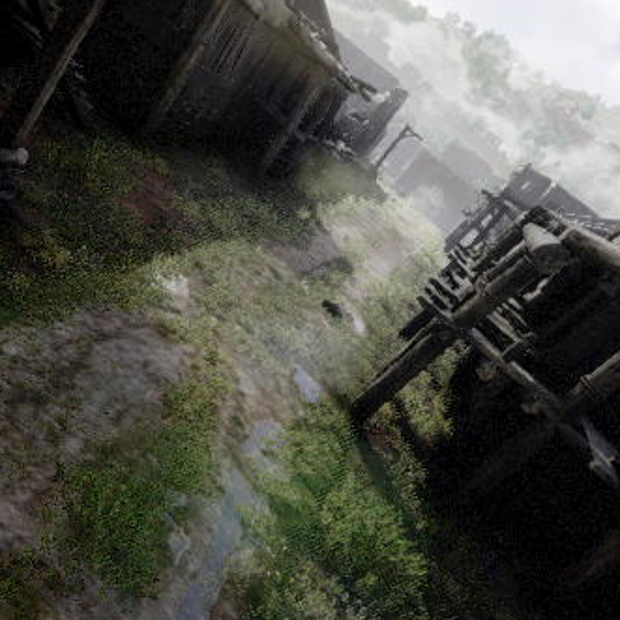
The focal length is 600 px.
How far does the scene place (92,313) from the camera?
8541mm

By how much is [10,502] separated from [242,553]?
2548 millimetres

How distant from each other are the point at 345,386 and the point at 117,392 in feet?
17.9

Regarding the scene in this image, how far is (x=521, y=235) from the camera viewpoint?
16.7 metres

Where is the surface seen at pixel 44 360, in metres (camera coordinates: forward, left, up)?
(7.11, 3.08, -0.55)

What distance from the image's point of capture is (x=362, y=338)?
1559cm

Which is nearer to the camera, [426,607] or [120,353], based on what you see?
[120,353]

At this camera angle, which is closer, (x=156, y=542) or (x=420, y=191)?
(x=156, y=542)

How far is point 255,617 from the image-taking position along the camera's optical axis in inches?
250

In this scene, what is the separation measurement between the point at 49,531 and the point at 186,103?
14616 mm

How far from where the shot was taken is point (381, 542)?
8.38m

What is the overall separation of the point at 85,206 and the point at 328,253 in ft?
31.9

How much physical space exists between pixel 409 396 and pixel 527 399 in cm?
453

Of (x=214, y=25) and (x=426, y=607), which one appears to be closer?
(x=426, y=607)

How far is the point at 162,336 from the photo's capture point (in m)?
9.27

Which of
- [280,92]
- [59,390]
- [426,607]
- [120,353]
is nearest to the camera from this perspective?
[59,390]

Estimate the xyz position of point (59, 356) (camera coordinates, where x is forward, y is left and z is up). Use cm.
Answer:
(733, 299, -53)

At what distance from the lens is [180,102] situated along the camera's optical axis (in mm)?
17075

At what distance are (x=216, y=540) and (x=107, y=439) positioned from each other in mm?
1599

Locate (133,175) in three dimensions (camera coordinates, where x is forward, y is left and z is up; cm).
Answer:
(1431, 424, 330)

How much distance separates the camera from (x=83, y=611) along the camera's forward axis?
5127 millimetres

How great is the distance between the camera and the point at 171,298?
10.3 metres

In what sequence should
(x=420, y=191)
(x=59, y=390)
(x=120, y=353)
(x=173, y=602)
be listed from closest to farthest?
(x=173, y=602)
(x=59, y=390)
(x=120, y=353)
(x=420, y=191)
